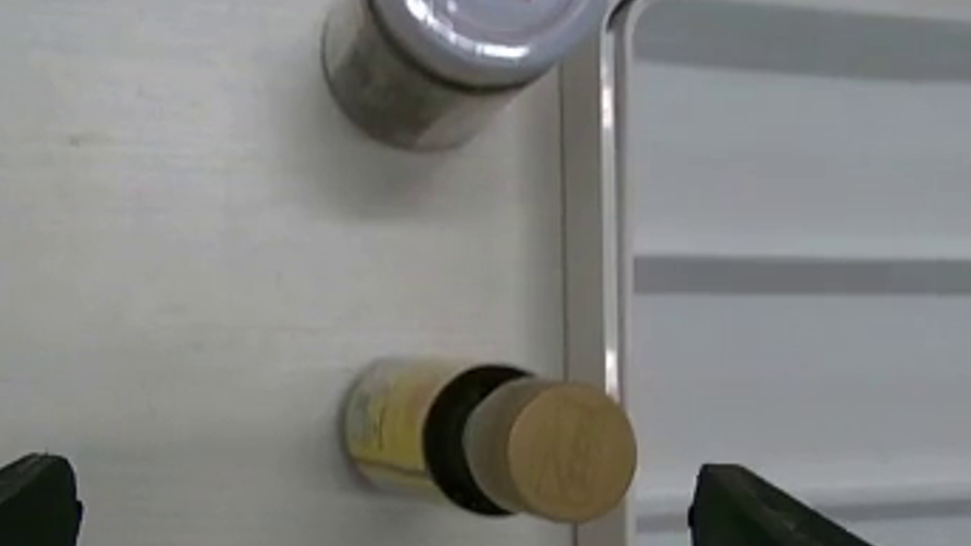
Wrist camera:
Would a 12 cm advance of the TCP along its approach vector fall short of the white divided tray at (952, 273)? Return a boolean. true
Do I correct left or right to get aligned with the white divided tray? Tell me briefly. Right, judging by the image.
